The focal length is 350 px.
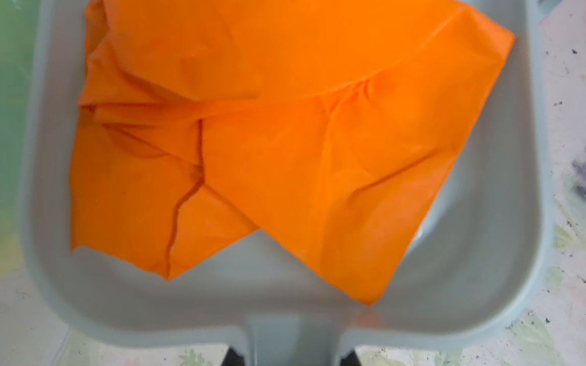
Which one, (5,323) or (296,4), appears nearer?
(296,4)

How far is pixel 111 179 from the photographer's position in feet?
0.29

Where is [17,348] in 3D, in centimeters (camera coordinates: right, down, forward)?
(-29.0, 16.2, 37.8)

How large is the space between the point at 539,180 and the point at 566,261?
31.9 centimetres

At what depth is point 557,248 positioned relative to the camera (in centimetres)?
32.5

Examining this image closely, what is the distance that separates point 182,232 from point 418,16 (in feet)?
0.26

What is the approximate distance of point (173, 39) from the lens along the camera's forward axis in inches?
3.42

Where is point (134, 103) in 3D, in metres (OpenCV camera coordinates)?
(-0.040, -0.019, 0.087)

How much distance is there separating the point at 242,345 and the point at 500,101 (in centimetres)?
8.3

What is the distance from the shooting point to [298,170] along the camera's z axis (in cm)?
8.8

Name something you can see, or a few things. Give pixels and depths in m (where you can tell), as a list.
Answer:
- grey dustpan (489, 229)
- wide orange sheet (280, 95): 0.085 m

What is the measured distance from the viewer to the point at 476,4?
0.317 ft

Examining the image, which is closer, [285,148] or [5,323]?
[285,148]

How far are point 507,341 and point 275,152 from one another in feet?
1.08

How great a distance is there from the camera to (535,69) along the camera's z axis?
0.08m

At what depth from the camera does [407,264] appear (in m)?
0.10

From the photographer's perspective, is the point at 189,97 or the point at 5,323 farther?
the point at 5,323

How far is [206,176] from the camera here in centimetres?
8.7
